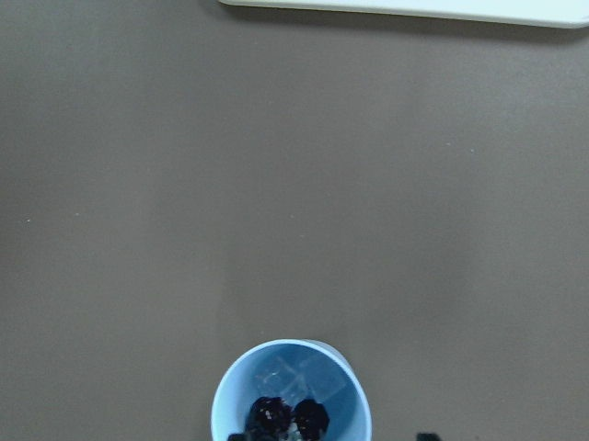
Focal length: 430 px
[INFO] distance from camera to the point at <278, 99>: 31.5 cm
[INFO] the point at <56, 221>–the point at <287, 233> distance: 18.1 cm
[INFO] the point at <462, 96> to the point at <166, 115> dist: 21.8 cm
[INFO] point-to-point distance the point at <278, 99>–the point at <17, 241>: 23.0 cm
